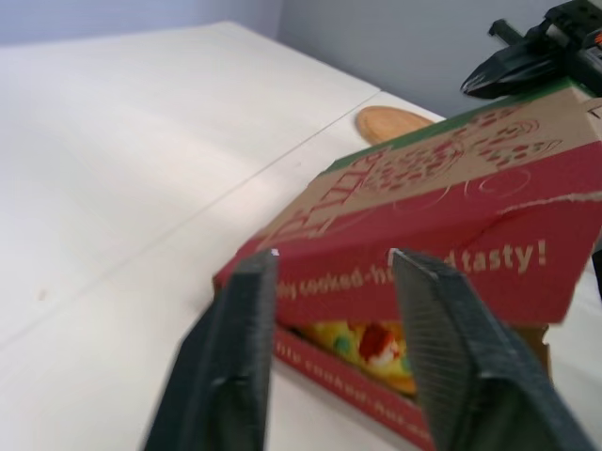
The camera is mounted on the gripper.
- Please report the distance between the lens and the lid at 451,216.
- About 6.4 in.
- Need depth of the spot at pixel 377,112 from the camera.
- About 25.4 in.
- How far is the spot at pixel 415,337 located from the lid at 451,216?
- About 3.7 in.
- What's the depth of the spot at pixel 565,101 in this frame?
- About 8.8 in.
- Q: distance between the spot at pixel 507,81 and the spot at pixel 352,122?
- About 13.9 in.
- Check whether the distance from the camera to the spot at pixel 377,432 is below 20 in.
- Yes.
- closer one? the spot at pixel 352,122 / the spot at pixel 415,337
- The spot at pixel 415,337.
